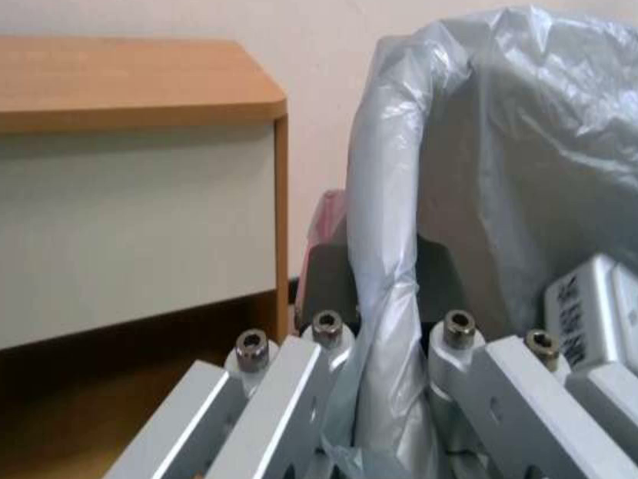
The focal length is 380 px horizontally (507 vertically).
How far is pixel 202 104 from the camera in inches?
12.19

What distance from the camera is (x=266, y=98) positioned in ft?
1.096

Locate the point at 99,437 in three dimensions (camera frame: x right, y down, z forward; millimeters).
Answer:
(-306, 208, 537)

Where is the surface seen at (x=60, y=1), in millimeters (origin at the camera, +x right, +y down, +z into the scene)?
(-371, -257, 546)

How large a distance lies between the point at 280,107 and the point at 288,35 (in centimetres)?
37.9

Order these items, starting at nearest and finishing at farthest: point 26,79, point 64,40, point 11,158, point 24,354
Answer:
point 11,158
point 26,79
point 64,40
point 24,354

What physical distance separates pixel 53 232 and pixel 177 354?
373mm

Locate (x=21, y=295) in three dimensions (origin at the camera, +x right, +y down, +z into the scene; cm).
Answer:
(-25.2, 3.6, 32.7)

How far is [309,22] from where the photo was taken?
67.3cm

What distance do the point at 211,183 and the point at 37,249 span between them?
14.4 cm

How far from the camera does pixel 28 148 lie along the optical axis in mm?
289

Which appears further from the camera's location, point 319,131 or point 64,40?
point 319,131

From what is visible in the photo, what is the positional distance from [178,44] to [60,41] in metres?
0.151

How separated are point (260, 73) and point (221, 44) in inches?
8.47

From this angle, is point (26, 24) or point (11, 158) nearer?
point (11, 158)

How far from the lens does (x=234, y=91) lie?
34.7cm

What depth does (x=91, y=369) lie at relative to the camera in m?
0.625

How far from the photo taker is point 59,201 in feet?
1.021

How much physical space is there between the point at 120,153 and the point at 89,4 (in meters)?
0.366

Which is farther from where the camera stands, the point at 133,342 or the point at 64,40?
the point at 133,342

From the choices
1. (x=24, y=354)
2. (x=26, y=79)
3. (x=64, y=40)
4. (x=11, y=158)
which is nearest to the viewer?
(x=11, y=158)

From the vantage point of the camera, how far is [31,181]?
0.299m

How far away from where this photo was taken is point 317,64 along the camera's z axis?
70.4cm
